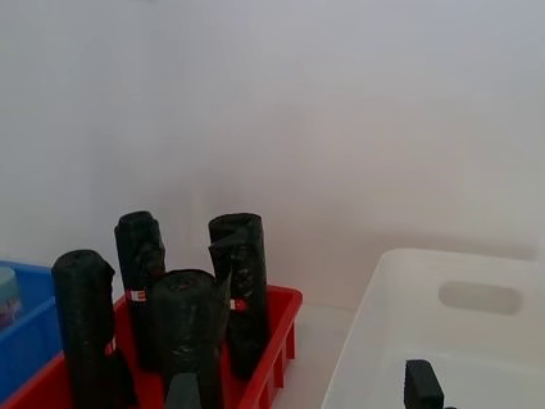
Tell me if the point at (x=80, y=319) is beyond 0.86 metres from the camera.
no

